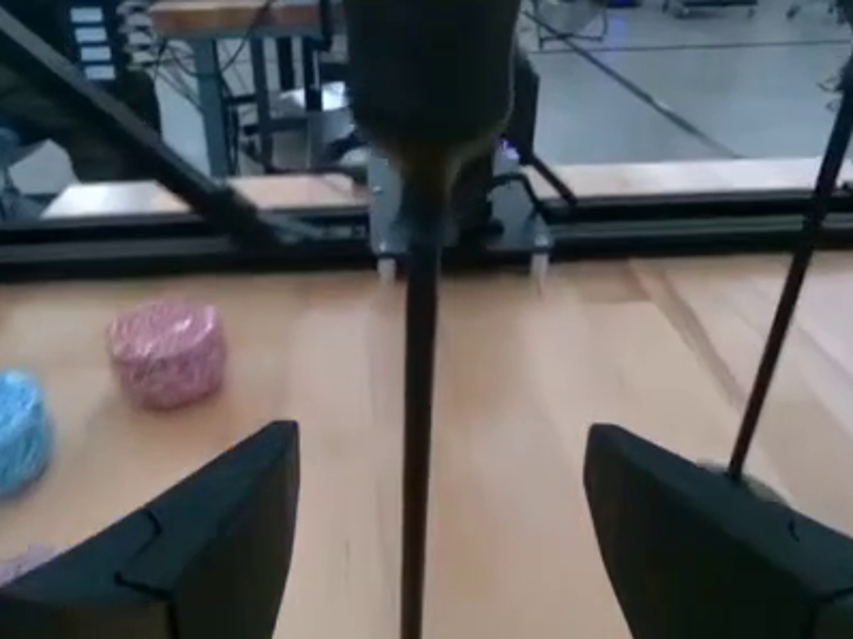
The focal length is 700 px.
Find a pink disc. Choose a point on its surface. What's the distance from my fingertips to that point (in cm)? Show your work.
Where the fingertips would meet: pixel (452, 452), depth: about 10.9 cm
Pink disc: pixel (166, 339), depth: about 36.2 cm
Forward = object depth - fingertip depth = 36.2 - 10.9 = 25.3 cm
Right of the fingertips: about -12.5 cm
Down from the fingertips: about -1.5 cm
Total distance = sqrt(forward^2 + right^2 + down^2) = sqrt(25.3^2 + (-12.5)^2 + (-1.5)^2) = 28.3 cm
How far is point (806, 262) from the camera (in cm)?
22.4
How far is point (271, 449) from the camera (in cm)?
9.3
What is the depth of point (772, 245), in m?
0.51
